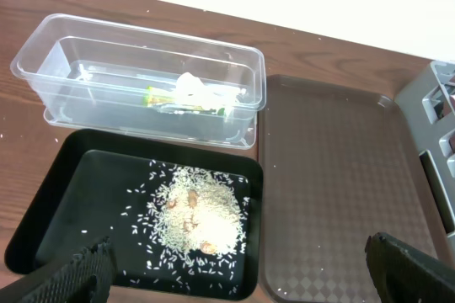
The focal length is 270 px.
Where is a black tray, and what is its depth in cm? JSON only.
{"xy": [105, 162], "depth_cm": 39.1}
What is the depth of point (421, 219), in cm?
43.9
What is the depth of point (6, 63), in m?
0.46
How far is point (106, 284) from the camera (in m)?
0.09
